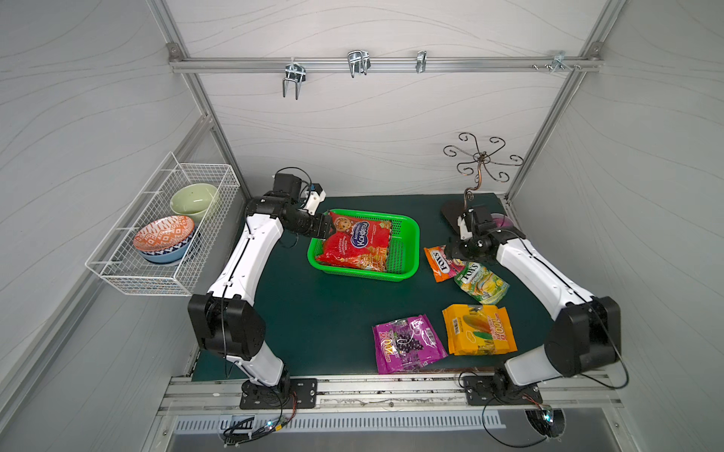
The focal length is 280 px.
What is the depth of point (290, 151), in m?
1.082
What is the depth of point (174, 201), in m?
0.706
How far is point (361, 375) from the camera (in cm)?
78.8
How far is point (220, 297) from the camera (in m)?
0.444
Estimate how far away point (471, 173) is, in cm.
85.1
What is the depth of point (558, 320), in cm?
45.6
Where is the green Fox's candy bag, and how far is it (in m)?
(481, 283), 0.936 m
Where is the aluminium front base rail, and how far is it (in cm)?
(204, 393), 76.3 cm
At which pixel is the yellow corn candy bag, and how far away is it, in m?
(472, 329), 0.808 m
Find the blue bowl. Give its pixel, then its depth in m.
(174, 253), 0.582 m
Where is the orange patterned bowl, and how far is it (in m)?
(163, 233), 0.648 m
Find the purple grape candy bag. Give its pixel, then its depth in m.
(408, 344), 0.785 m
